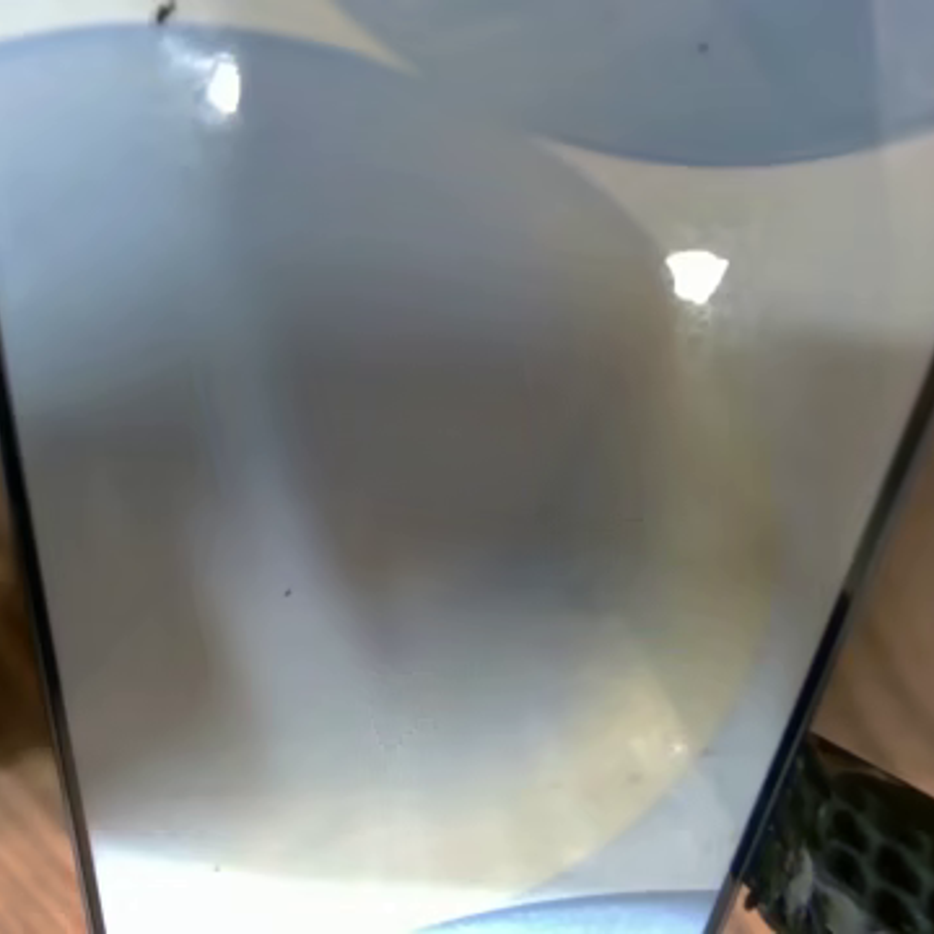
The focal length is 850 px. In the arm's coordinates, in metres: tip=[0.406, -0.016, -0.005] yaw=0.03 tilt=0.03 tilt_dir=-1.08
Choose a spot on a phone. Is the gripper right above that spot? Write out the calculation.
Phone: at (478, 289)
Spot straight below the gripper: (349, 759)
Gap right in the picture ≈ 0.011 m
Gap up in the picture ≈ 0.054 m
Picture right, in the arm's axes = (cos(yaw), sin(yaw)) = (cos(0.03), sin(0.03)) = (1.000, 0.030)
Picture up, in the arm's axes = (-sin(yaw), cos(yaw)) = (-0.030, 1.000)
Move = gap right × picture right + gap up × picture up = 0.011 × (1.000, 0.030) + 0.054 × (-0.030, 1.000) = (0.009, 0.054) m
Target = tip + move = (0.406, -0.016) + (0.009, 0.054) = (0.415, 0.038) m
Length of the move = √(0.009² + 0.054²) = 0.055 m
Lined up (within 0.02 m)? 0.055 ≥ 0.02, so no
